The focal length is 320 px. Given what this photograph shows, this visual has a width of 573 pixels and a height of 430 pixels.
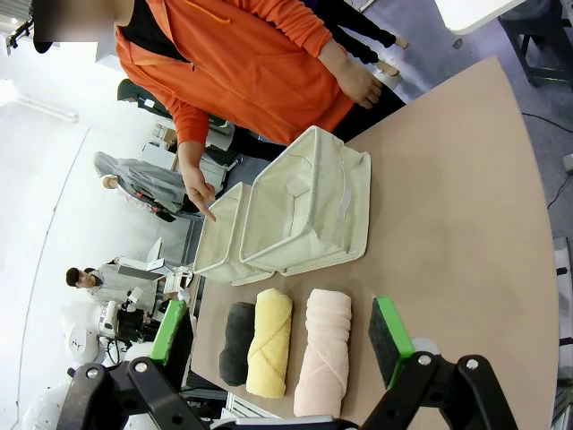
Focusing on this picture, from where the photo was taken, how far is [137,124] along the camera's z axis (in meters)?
4.315

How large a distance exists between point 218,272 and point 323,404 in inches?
20.68

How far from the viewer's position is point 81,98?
3.665 metres

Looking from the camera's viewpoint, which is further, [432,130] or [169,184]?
[169,184]

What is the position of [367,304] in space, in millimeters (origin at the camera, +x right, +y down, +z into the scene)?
(129, 134, 503)

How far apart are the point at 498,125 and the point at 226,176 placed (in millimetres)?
4156

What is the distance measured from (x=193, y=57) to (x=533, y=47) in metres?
1.465

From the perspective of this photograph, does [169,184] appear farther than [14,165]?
No

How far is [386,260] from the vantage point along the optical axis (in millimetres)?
502

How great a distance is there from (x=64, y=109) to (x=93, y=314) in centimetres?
447.3

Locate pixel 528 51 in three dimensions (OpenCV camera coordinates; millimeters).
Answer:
(1113, -782, 1055)

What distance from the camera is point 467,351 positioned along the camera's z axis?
32.9 cm

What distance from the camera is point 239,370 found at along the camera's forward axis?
0.708 metres

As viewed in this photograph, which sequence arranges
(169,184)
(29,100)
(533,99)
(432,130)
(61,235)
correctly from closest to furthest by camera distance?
(432,130), (533,99), (169,184), (29,100), (61,235)

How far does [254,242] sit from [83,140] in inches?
189.21

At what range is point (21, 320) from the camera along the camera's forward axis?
3531 millimetres

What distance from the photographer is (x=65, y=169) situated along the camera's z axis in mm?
4047

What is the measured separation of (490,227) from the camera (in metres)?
0.358

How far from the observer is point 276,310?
0.640 meters

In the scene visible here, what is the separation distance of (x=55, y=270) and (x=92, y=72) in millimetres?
2894

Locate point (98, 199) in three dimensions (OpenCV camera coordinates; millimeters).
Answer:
(-2881, -331, 4403)

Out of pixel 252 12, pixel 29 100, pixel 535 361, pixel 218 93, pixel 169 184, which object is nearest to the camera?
pixel 535 361

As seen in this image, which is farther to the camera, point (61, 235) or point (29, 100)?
point (61, 235)
